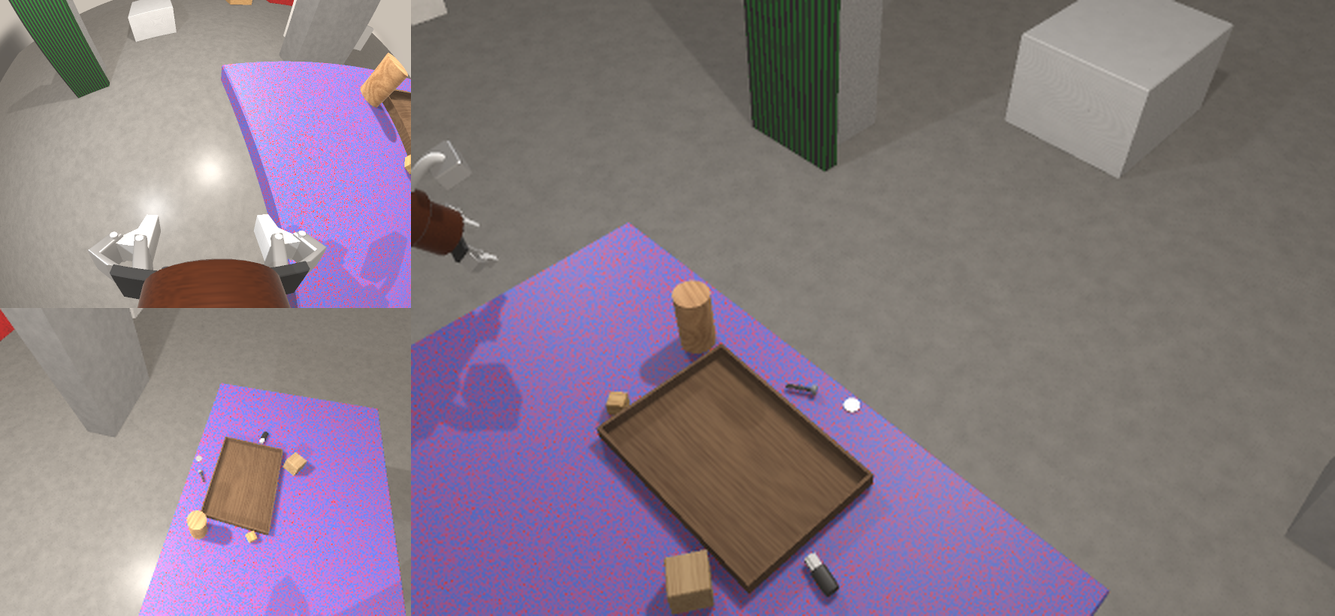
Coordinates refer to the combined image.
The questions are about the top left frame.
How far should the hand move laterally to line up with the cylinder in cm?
24.9 cm to the right
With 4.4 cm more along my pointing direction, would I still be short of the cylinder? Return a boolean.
true
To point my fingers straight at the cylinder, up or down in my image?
up
